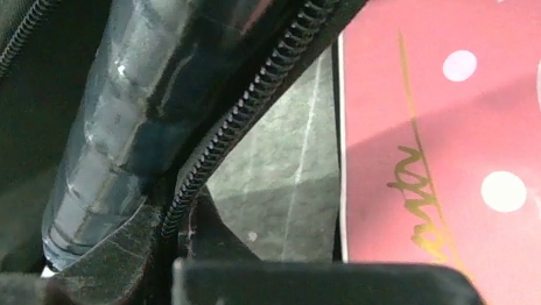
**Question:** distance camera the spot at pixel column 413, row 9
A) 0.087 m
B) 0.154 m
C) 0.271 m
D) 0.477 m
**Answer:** C)

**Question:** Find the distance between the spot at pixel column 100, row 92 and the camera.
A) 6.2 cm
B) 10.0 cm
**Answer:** B)

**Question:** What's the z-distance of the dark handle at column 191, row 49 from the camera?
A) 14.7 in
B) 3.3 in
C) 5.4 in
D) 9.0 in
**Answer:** B)

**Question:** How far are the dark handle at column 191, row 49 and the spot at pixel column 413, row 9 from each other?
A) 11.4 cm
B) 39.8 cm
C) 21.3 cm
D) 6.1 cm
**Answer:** C)

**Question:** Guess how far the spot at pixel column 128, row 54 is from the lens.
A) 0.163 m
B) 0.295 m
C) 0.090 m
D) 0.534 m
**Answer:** C)

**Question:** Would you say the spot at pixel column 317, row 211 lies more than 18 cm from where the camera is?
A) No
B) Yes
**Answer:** B)

